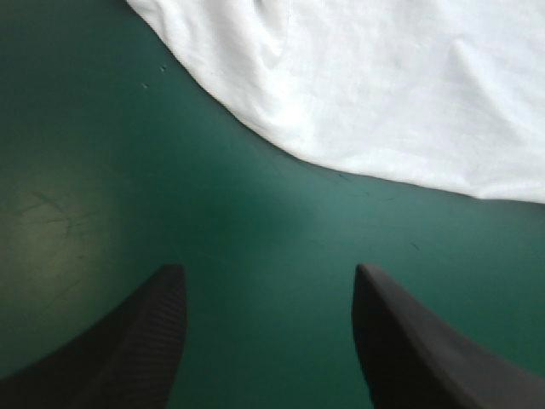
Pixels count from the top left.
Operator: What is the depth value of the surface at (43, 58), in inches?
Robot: 9.3
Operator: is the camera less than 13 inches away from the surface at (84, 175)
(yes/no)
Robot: yes
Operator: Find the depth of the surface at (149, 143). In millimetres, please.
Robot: 241
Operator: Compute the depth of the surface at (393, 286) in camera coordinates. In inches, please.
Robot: 4.0
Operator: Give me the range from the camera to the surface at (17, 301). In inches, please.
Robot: 9.6
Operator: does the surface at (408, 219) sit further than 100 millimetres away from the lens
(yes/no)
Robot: yes
